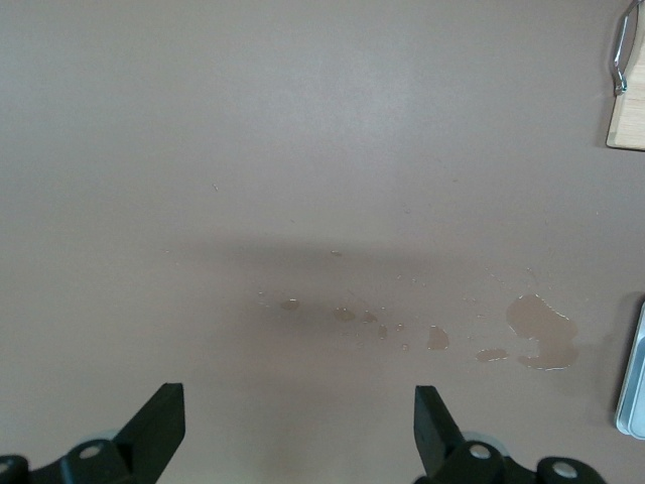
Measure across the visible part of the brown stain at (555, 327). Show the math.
Real span ≈ 6.9 cm
Opposite edges: (525, 338), (574, 322)
Span in pixels = √((574 - 525)² + (338 - 322)²) = 52 px
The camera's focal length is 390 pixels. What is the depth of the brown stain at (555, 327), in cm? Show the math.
Depth = focal length · real span / span in pixels = 390 · 6.9 / 52 = 51.8 cm
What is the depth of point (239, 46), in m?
0.472
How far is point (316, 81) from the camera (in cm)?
47.7
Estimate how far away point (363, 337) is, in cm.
54.3
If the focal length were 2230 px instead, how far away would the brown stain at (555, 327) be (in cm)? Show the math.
Depth = focal length · real span / span in pixels = 2230 · 6.9 / 52 = 295.9 cm
